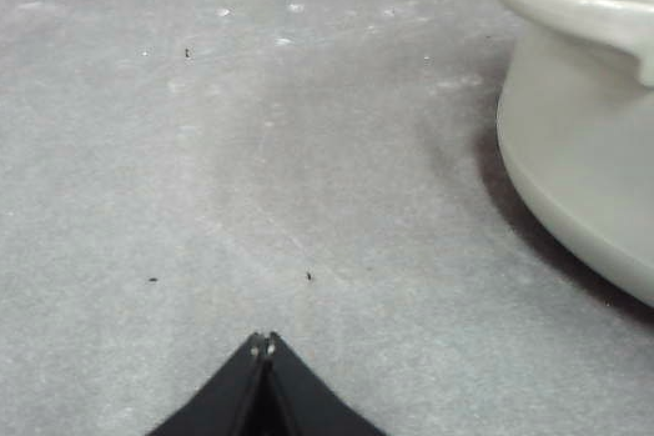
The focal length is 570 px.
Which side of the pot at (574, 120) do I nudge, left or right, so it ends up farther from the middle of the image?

left

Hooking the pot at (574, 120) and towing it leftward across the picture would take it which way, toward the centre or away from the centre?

toward the centre

